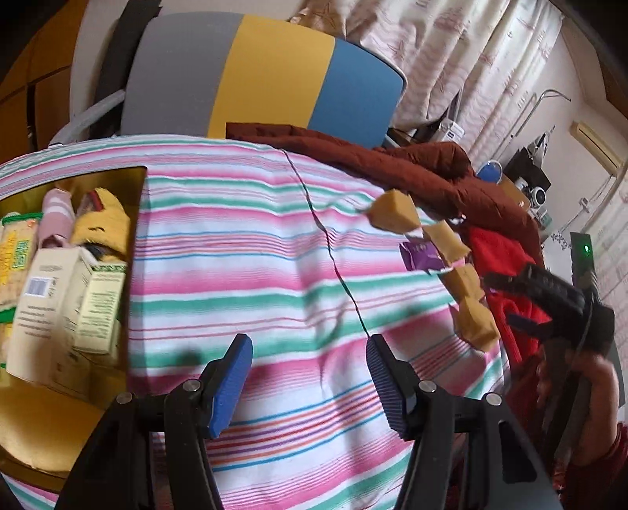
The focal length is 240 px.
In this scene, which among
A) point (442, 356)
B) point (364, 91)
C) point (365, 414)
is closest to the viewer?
point (365, 414)

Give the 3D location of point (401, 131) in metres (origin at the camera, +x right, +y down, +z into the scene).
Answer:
(0.553, -0.840, 1.171)

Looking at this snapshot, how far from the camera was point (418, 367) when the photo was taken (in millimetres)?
217

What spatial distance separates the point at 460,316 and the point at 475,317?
2.4cm

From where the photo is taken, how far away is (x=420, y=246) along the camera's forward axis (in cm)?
33.4

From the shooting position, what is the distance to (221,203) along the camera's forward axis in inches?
10.41

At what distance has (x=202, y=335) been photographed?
0.550ft

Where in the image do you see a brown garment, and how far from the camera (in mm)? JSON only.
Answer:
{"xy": [412, 165], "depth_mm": 437}

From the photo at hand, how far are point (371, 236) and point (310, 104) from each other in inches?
29.65

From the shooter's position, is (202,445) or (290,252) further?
(290,252)

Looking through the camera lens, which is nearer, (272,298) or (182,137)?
(272,298)

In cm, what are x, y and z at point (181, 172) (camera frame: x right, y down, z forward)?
(-17.4, -13.8, 27.6)

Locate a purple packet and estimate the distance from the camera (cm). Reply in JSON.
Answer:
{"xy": [422, 255], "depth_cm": 32.7}

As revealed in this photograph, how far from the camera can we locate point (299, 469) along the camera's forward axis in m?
0.13

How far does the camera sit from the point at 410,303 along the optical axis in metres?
0.28

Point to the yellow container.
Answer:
(47, 424)

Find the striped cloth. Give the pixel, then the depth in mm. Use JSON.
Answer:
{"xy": [255, 255], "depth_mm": 235}

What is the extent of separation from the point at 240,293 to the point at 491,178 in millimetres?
2316

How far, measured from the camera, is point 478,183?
0.46 m

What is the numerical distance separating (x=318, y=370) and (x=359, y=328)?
0.06 meters

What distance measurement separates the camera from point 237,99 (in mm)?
687
